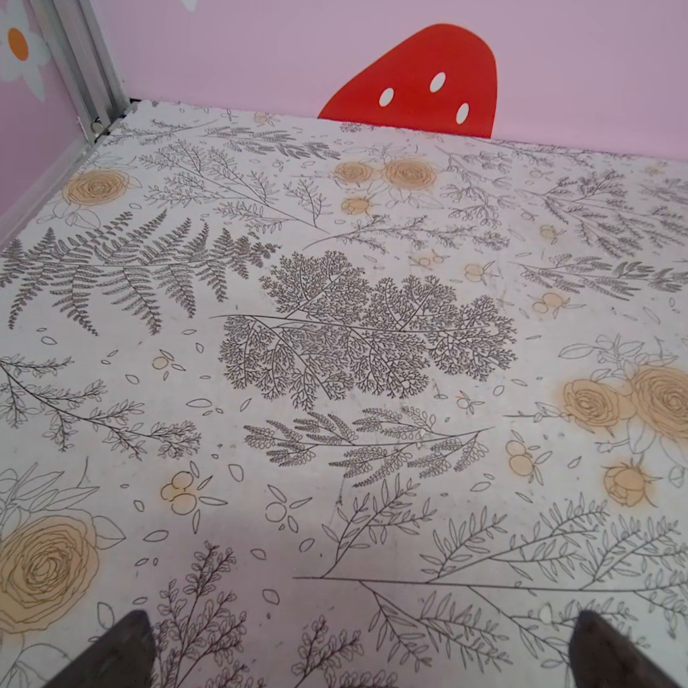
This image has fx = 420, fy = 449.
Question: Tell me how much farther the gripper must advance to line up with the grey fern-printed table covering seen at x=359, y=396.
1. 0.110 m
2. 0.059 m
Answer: 1

